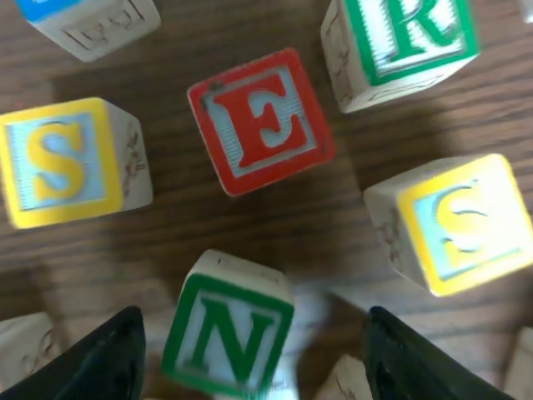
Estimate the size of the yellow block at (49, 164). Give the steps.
Actual span: about 3.0 cm
Endpoints: (0, 174), (115, 153)
Span in pixels = sqrt((115 - 0)^2 + (174 - 153)^2) = 117 px
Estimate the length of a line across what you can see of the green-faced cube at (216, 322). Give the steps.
Actual span: about 2.8 cm
Endpoints: (178, 310), (282, 345)
Span in pixels = sqrt((282 - 178)^2 + (345 - 310)^2) = 110 px
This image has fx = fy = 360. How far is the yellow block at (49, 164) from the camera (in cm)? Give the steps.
Distance = focal length * actual span / span in pixels = 360 * 3.0 / 117 = 9.2 cm
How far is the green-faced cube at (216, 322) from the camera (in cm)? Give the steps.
Distance = focal length * actual span / span in pixels = 360 * 2.8 / 110 = 9.2 cm
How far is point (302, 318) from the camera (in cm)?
12.4
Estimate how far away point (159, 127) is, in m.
0.121
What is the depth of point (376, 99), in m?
0.110
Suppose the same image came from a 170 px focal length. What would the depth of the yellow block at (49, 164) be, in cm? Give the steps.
Distance = focal length * actual span / span in pixels = 170 * 3.0 / 117 = 4.4 cm
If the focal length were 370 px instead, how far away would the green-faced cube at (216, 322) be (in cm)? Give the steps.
Distance = focal length * actual span / span in pixels = 370 * 2.8 / 110 = 9.4 cm
